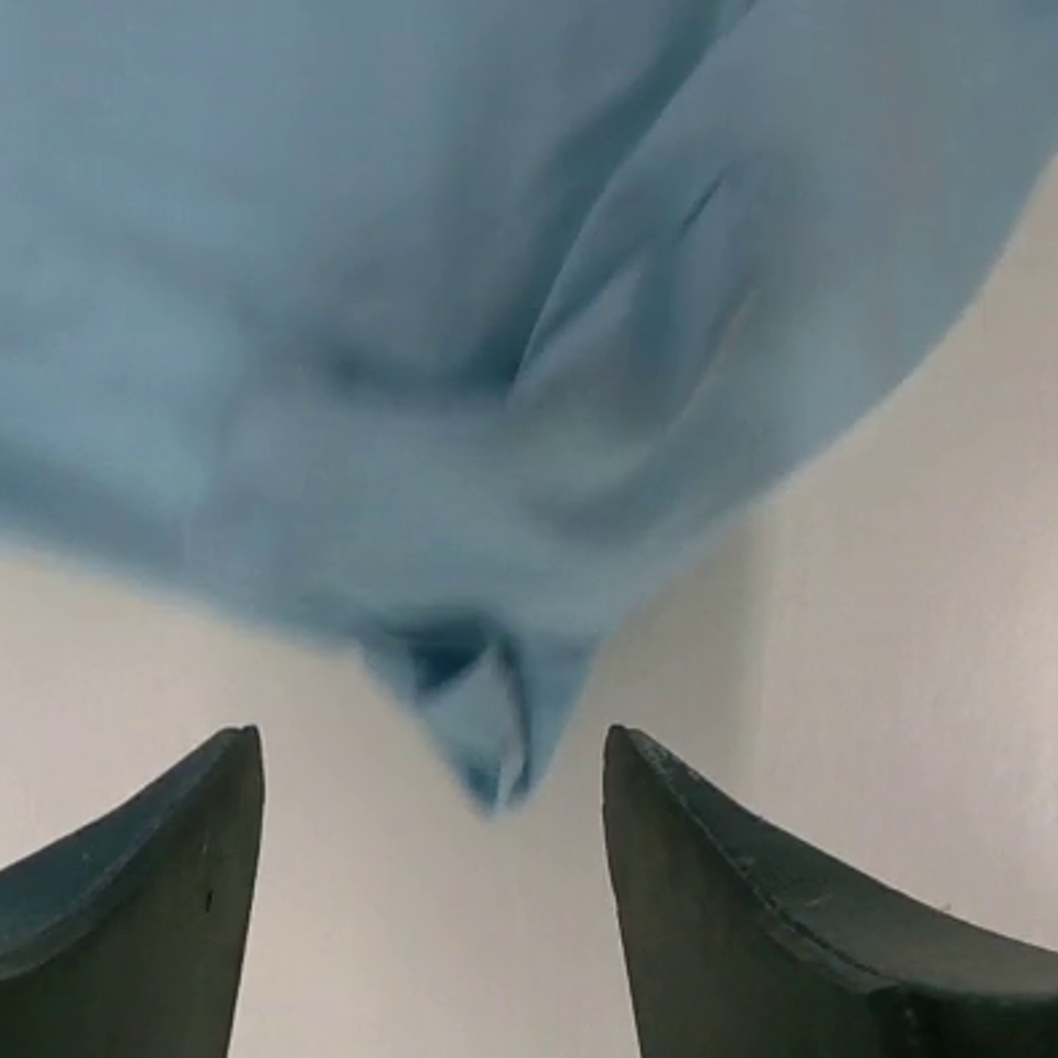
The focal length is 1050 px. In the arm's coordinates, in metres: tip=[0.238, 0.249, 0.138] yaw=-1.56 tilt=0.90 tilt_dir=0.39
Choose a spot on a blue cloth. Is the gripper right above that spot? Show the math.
Blue cloth: at (381, 322)
Spot straight below the gripper: (646, 674)
Gap right in the image ≈ -0.069 m
Gap up in the image ≈ 0.091 m
Image right, in the arm's axes = (cos(yaw), sin(yaw)) = (cos(-1.56), sin(-1.56)) = (0.011, -1.000)
Image up, in the arm's axes = (-sin(yaw), cos(yaw)) = (1.000, 0.011)
Move = gap right · image right + gap up · image up = -0.069 · (0.011, -1.000) + 0.091 · (1.000, 0.011) = (0.090, 0.070) m
Goal = tip + move = (0.238, 0.249) + (0.090, 0.070) = (0.328, 0.319) m
Length of the move = √(0.090² + 0.070²) = 0.114 m
Lined up (within 0.02 m)? 0.114 ≥ 0.02, so no
